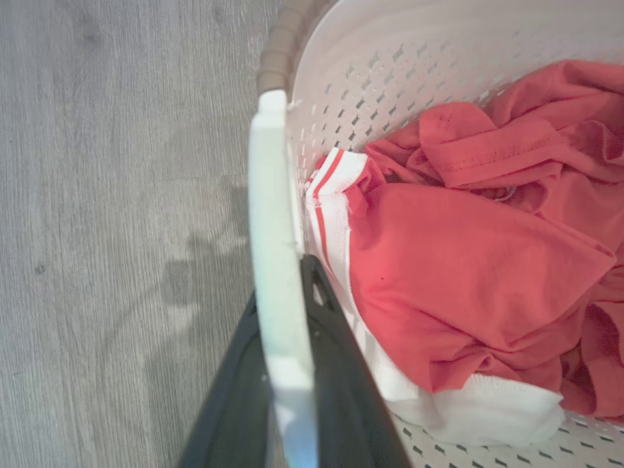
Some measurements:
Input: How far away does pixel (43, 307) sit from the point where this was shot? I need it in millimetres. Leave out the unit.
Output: 317
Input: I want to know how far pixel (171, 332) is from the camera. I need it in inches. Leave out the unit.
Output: 13.1
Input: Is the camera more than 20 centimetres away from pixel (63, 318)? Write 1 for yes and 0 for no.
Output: 1
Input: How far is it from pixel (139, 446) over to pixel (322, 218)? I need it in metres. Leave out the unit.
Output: 0.336
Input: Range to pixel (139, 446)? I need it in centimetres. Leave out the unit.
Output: 33.0
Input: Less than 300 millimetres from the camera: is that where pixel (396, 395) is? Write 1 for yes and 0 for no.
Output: 1
